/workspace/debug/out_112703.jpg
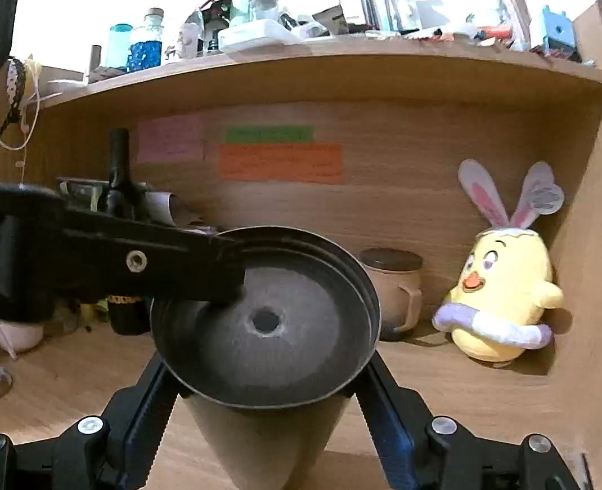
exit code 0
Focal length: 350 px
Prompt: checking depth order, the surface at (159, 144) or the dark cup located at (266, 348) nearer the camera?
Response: The dark cup located at (266, 348).

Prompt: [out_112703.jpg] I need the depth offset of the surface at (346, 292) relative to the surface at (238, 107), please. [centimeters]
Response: Approximately -42.8 cm.

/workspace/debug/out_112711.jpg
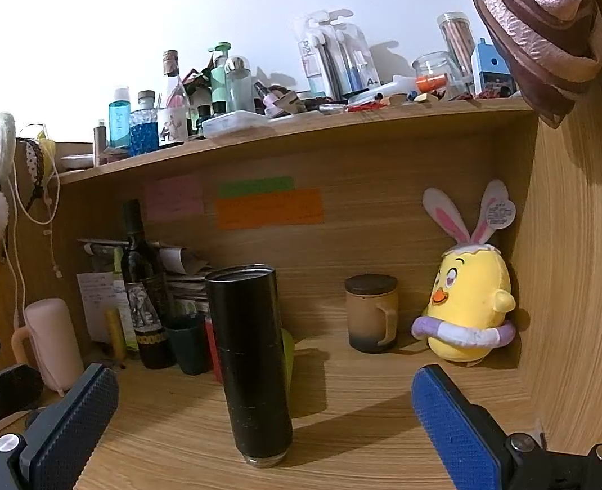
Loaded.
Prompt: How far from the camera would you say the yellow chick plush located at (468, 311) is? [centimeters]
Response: Approximately 43.3 cm.

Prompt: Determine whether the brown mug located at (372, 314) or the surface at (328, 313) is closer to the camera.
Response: The brown mug located at (372, 314).

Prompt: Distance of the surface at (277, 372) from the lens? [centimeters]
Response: Approximately 30.2 cm.

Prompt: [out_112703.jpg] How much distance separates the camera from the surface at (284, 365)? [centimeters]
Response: Approximately 9.9 cm.

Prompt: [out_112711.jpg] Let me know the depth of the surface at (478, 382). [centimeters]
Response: Approximately 41.6 cm.

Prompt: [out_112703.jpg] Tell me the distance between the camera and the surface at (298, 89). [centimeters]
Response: Approximately 43.2 cm.

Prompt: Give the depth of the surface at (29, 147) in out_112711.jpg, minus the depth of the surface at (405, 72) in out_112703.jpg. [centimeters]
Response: 12.4 cm.

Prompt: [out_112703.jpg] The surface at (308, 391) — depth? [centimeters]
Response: Approximately 9.4 cm.

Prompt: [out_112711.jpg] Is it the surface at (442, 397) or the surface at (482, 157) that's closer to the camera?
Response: The surface at (442, 397).

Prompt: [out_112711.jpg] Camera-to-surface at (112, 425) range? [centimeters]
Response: Approximately 37.4 cm.

